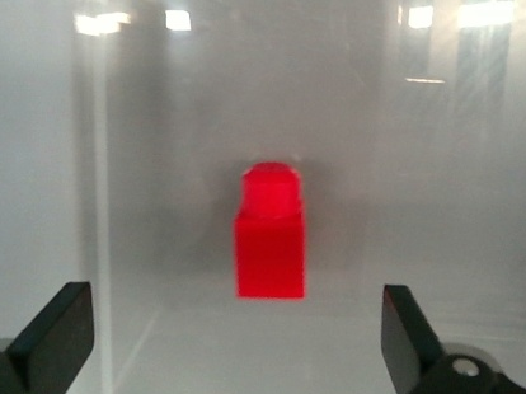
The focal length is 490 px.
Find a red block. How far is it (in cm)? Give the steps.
Position in the image: (268, 226)
Opposite edges: (234, 230), (304, 230)
Apparent span = 304 - 234 = 70 px
Physical span ≈ 3.0 cm
Depth = focal length * physical span / apparent span = 490 * 3.0 / 70 = 21.0 cm
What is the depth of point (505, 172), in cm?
23.6
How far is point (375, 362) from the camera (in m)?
0.258
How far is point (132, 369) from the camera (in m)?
0.269
